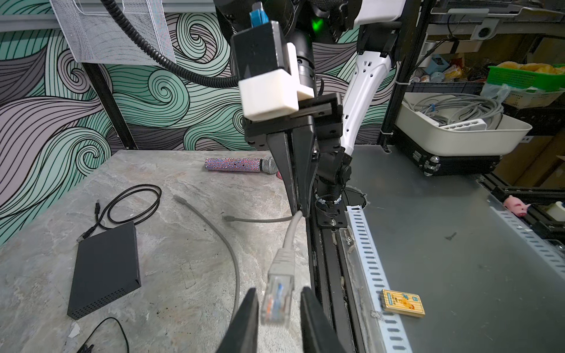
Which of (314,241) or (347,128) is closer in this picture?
(347,128)

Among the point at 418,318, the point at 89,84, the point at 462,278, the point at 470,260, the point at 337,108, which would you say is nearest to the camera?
the point at 337,108

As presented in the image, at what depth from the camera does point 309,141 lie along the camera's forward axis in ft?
0.599

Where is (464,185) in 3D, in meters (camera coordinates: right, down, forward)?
(0.550, 0.009, 0.583)

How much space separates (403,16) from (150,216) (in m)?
0.677

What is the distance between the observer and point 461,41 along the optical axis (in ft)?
1.963

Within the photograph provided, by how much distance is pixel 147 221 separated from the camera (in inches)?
19.82

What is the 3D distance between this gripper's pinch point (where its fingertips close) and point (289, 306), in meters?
0.015

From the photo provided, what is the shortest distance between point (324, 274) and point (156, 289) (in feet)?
1.068

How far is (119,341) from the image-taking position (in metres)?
0.315

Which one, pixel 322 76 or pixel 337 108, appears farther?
pixel 322 76

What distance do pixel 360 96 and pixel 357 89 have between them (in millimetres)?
15

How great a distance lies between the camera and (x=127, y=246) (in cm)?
41.9

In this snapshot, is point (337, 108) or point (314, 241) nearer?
point (337, 108)

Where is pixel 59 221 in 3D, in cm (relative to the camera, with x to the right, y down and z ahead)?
(-56.5, 9.5, 50.9)

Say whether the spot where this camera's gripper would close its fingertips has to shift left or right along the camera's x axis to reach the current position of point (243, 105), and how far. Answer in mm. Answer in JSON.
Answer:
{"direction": "left", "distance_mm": 21}

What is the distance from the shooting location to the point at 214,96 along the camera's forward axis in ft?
2.365

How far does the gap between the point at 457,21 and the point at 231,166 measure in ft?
2.478

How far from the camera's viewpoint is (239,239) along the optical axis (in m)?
0.455

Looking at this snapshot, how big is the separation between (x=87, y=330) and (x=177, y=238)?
190mm

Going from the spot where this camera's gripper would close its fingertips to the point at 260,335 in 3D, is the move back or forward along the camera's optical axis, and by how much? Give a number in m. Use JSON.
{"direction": "forward", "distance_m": 0.224}

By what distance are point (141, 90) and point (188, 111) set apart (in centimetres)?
16.9

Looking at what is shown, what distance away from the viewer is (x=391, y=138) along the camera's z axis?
2.434ft

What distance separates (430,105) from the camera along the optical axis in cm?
73.6

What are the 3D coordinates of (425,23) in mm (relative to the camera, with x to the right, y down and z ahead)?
(405, -404, 541)

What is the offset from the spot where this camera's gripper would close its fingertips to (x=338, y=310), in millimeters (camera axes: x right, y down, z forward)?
(105, 158, 248)

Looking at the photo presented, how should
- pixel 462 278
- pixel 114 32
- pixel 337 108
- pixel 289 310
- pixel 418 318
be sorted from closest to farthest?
pixel 289 310, pixel 337 108, pixel 418 318, pixel 462 278, pixel 114 32
